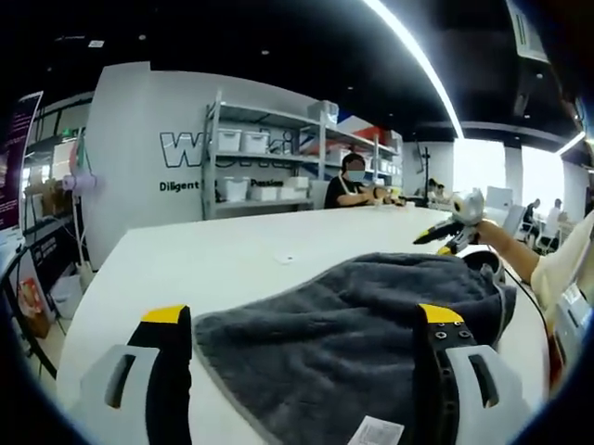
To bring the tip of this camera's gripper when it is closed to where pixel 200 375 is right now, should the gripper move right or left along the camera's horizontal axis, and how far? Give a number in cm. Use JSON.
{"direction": "left", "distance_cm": 9.6}

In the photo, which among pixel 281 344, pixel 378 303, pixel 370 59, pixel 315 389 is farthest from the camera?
pixel 370 59

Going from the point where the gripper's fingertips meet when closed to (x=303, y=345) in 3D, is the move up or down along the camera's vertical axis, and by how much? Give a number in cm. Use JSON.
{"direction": "down", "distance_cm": 8.6}

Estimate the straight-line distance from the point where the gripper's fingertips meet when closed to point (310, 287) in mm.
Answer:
199

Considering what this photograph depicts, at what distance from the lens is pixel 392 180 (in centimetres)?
498.7

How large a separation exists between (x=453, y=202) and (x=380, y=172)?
3918mm

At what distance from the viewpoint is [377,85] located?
110.08 inches

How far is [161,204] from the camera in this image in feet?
6.61

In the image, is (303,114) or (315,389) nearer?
(315,389)

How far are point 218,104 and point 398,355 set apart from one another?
7.488ft

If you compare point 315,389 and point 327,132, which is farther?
point 327,132

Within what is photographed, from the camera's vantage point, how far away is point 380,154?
4581 mm

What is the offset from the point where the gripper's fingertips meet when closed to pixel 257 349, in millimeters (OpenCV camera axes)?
(-44, 87, 53)

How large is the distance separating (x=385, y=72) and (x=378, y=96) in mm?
894

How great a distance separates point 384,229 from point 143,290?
2.763 ft

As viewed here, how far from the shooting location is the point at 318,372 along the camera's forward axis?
0.15 metres

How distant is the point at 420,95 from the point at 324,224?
4.04 metres

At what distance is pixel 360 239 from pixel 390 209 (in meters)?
1.09

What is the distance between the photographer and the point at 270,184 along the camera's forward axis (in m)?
3.00

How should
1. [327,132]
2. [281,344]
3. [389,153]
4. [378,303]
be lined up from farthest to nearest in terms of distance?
[389,153]
[327,132]
[378,303]
[281,344]

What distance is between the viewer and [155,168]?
1885 millimetres

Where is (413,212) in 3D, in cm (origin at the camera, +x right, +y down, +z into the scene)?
(88.4, -7.5, 136.0)

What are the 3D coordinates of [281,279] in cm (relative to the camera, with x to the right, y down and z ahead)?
(-3.5, 10.8, 36.0)

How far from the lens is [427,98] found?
290.4 centimetres

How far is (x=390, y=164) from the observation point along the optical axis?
414.2cm

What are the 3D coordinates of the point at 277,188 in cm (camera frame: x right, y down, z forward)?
(-28.9, -43.2, 249.6)
